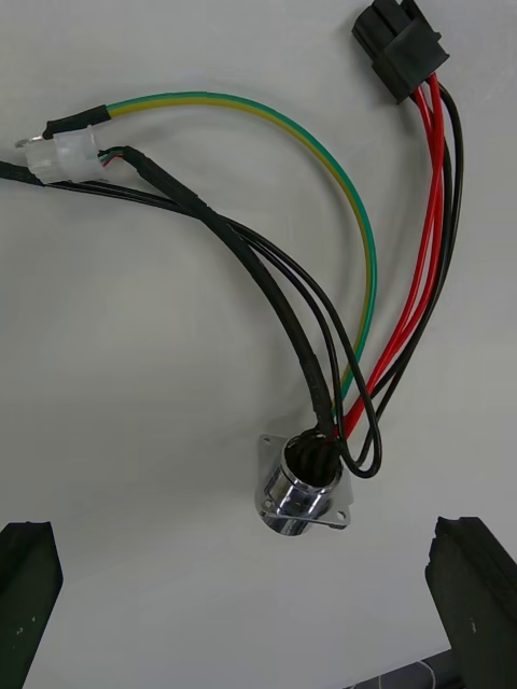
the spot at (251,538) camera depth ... 181 millimetres.
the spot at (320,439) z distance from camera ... 147 millimetres.
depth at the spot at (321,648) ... 201 millimetres.
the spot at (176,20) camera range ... 124 millimetres.
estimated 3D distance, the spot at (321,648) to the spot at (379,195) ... 206 millimetres.
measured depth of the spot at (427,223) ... 140 millimetres.
